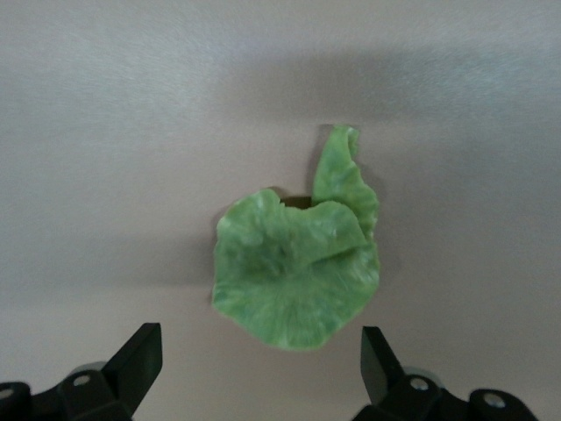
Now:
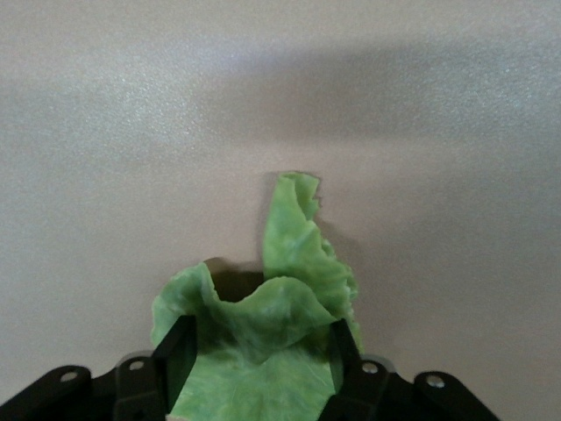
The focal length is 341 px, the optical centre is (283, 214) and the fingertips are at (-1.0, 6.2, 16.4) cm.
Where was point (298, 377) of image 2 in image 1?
[325, 284]
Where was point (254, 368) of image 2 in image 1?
[295, 273]
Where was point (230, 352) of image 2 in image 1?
[281, 257]
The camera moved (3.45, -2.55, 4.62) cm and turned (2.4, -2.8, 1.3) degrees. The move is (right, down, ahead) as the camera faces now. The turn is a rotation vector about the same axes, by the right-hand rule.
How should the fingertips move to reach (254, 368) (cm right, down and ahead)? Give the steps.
Match in image 1: (295, 273)
Lens distortion: small
Corrected for the turn = (295, 273) rotated by (-2.4, 2.8, -1.3) degrees = (313, 288)
Parallax in y = 288 − 368 = -80 px
Pixels from centre = 288 − 214 = 74 px
Depth = (focal length × move down − pixels from centre × move ahead) ÷ parallax = (341 × (-2.55) − 74 × 4.62) ÷ (-80) = (-869.55 − 341.88) ÷ (-80) = -1211.43 ÷ (-80) = 15.1 cm
Right of the camera = (x − centre x) × depth ÷ focal length = (254 − 283) × 15.1 ÷ 341 = -1.3 cm
Down from the camera = (y − centre y) × depth ÷ focal length = (368 − 214) × 15.1 ÷ 341 = 6.8 cm
From the fingertips = (right, down, depth) − fingertips = (-1.3, 6.8, 15.1) − (-1.0, 6.2, 16.4) = (-0.3, 0.6, -1.3) cm
If I closed now, would that point be between the fingertips? yes
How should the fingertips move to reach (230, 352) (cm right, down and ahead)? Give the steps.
Match in image 1: (281, 257)
Lens distortion: small
Corrected for the turn = (281, 257) rotated by (-2.4, 2.8, -1.3) degrees = (299, 271)
Parallax in y = 271 − 352 = -81 px
Pixels from centre = 271 − 214 = 57 px
Depth = (focal length × move down − pixels from centre × move ahead) ÷ parallax = (341 × (-2.55) − 57 × 4.62) ÷ (-81) = (-869.55 − 263.34) ÷ (-81) = -1132.89 ÷ (-81) = 14.0 cm
Right of the camera = (x − centre x) × depth ÷ focal length = (230 − 283) × 14.0 ÷ 341 = -2.2 cm
Down from the camera = (y − centre y) × depth ÷ focal length = (352 − 214) × 14.0 ÷ 341 = 5.7 cm
From the fingertips = (right, down, depth) − fingertips = (-2.2, 5.7, 14.0) − (-1.0, 6.2, 16.4) = (-1.2, -0.5, -2.4) cm
If I closed now, would that point be between the fingertips? yes
